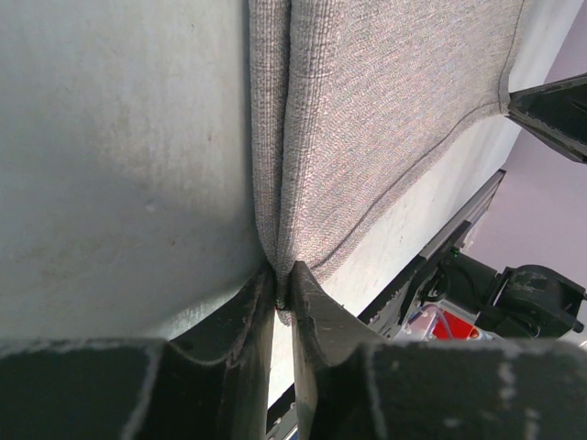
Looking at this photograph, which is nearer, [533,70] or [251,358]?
[251,358]

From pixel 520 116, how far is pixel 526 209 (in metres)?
0.514

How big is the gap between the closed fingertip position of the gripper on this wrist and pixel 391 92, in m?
0.085

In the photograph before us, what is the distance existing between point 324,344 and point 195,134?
57 millimetres

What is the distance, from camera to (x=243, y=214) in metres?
0.125

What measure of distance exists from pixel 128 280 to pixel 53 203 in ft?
0.102

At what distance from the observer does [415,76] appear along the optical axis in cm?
17.6

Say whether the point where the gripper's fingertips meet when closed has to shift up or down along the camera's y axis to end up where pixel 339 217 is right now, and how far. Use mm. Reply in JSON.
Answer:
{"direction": "up", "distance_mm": 19}

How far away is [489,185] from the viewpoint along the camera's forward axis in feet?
2.083

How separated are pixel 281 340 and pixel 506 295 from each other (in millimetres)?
341

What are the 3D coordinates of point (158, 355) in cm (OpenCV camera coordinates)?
(-1.2, 1.2, 3.3)

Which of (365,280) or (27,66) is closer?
(27,66)

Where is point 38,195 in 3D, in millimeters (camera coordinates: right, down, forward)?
(-47, -4, 70)

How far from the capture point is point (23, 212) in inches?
2.73

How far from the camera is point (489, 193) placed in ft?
2.143

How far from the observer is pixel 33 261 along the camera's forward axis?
0.246 ft

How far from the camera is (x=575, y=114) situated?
0.875 feet

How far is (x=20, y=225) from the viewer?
0.070 metres

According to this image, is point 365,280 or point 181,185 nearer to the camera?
point 181,185

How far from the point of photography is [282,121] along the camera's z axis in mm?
109

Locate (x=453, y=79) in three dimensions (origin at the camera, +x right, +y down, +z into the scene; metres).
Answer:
(0.088, -0.077, 0.219)

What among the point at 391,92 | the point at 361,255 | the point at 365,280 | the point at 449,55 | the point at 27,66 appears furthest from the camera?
the point at 365,280

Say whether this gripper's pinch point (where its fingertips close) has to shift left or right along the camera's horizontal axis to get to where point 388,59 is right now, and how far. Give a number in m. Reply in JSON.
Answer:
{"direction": "right", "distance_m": 0.041}

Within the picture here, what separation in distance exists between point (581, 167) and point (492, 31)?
0.541m

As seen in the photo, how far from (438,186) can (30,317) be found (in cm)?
31.8

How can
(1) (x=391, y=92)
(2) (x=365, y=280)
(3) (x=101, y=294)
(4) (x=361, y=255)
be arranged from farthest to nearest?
(2) (x=365, y=280), (4) (x=361, y=255), (1) (x=391, y=92), (3) (x=101, y=294)

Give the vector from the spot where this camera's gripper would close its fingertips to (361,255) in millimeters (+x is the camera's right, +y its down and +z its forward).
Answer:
(49, 4, 99)
